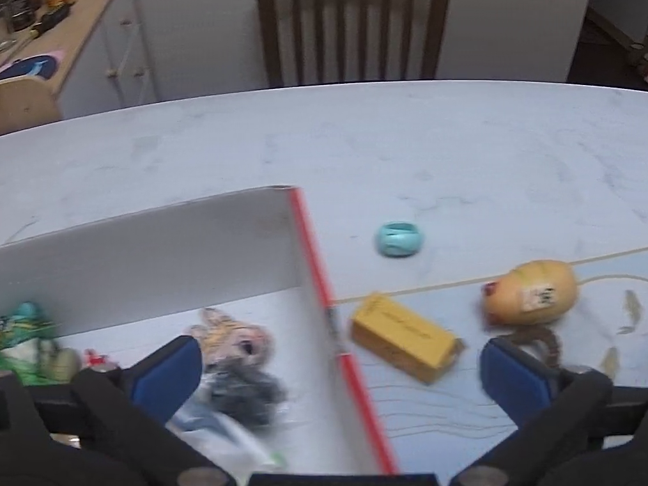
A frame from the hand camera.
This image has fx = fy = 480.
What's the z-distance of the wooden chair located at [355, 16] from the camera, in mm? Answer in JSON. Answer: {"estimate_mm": 1084}
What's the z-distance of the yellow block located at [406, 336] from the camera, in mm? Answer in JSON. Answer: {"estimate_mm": 318}
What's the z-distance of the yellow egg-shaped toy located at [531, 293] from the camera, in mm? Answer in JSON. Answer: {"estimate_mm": 328}
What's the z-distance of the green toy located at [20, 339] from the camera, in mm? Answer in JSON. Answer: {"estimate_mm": 274}
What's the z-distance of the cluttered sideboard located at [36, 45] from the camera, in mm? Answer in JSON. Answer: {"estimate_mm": 647}
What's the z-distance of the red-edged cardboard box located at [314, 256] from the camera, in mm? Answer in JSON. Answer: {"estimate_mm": 267}
